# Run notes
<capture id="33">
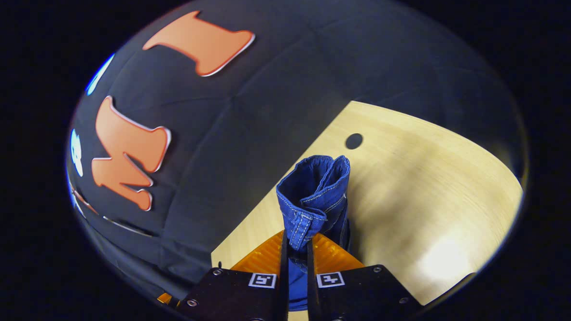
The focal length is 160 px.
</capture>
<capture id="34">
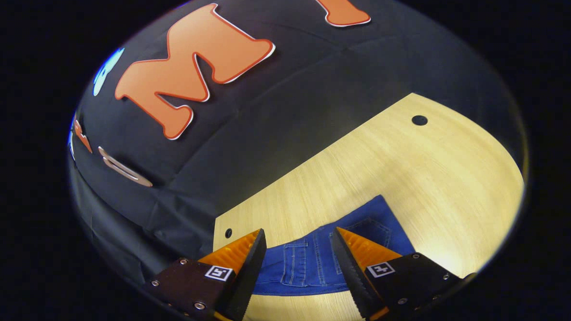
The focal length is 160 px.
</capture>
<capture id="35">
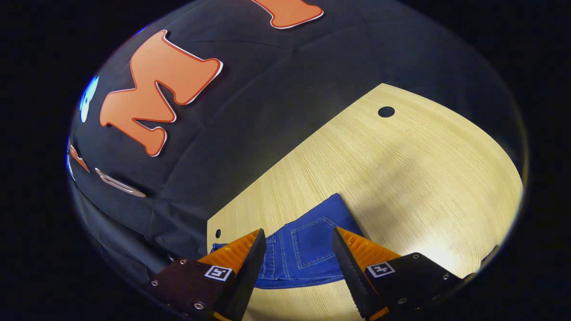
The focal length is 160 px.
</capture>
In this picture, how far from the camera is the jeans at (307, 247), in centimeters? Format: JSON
{"answer_cm": 28.2}

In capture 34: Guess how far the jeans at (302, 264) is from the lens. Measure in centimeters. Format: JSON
{"answer_cm": 26.8}

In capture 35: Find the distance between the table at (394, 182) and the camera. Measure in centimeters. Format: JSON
{"answer_cm": 26.7}

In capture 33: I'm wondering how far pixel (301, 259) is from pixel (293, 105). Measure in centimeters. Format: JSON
{"answer_cm": 39.7}

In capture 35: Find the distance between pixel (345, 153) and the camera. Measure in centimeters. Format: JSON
{"answer_cm": 40.7}

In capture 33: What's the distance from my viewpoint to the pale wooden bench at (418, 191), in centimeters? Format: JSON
{"answer_cm": 19.1}

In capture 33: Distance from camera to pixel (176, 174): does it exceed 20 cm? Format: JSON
{"answer": true}

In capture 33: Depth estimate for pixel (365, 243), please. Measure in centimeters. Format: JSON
{"answer_cm": 21.6}

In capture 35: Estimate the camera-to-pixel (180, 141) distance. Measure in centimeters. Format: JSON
{"answer_cm": 37.0}

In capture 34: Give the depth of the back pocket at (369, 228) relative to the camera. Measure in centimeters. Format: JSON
{"answer_cm": 24.9}

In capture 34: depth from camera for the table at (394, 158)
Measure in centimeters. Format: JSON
{"answer_cm": 33.8}

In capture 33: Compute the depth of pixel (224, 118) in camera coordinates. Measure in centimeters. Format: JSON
{"answer_cm": 34.3}

